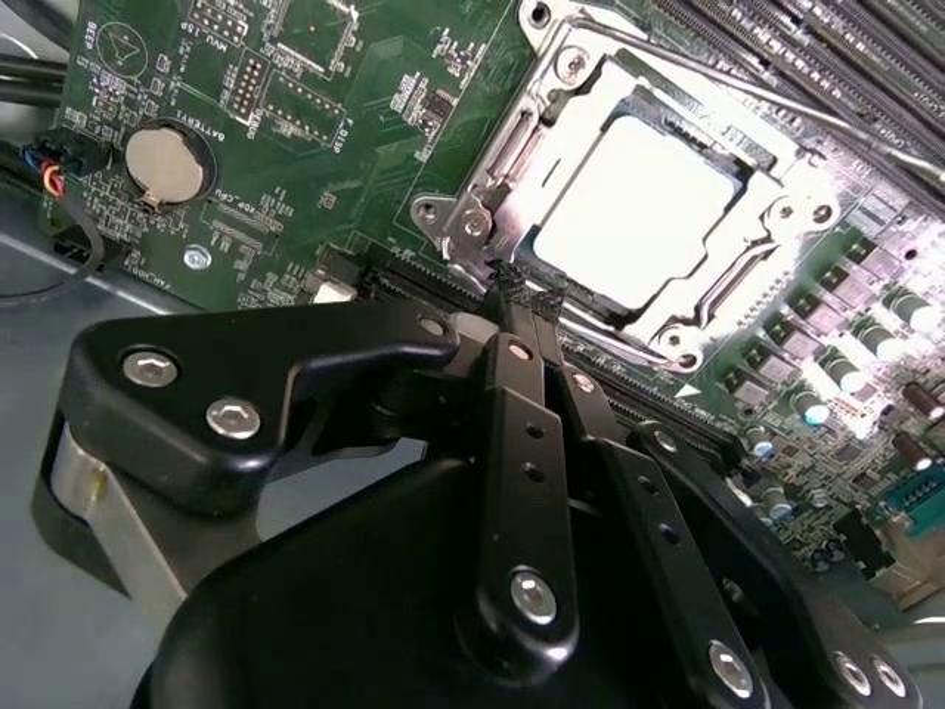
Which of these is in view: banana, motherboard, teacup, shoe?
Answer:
Motherboard
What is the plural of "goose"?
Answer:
It is "geese"
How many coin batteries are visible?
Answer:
One
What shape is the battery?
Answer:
Round and flat
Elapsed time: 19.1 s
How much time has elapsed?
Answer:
The elapsed time is 19.1 s.
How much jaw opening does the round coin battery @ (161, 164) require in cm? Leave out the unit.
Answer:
2
